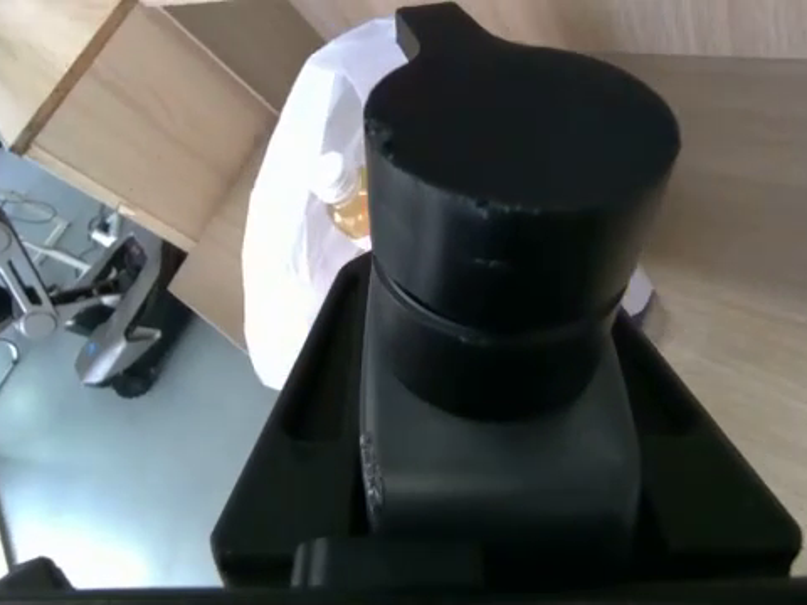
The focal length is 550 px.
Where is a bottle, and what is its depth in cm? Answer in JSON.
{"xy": [338, 190], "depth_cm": 45.0}
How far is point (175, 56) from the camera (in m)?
0.768
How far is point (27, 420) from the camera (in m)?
2.399
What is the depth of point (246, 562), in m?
0.067
